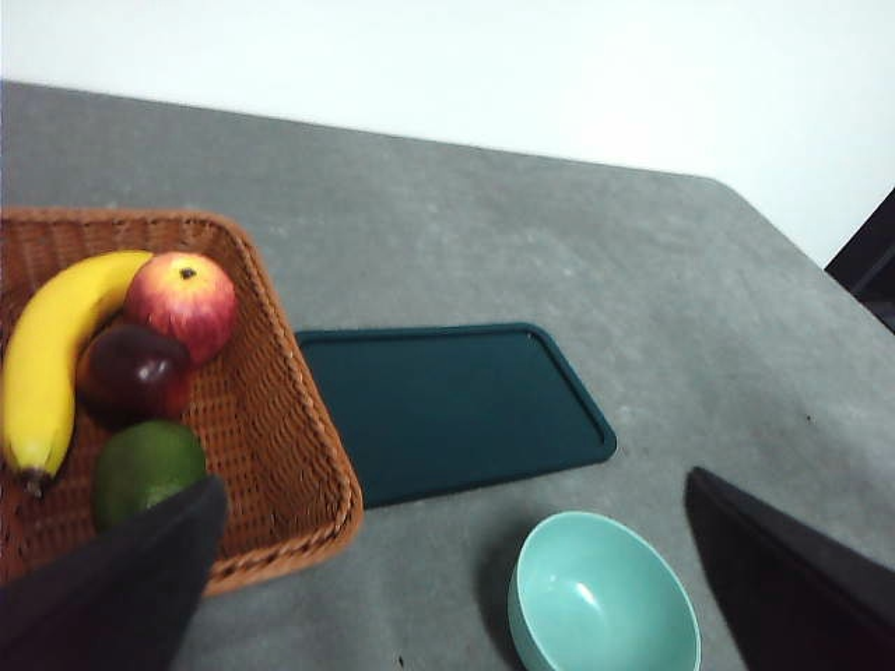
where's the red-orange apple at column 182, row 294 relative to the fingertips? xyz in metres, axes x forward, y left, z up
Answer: (0.282, 0.176, 0.056)
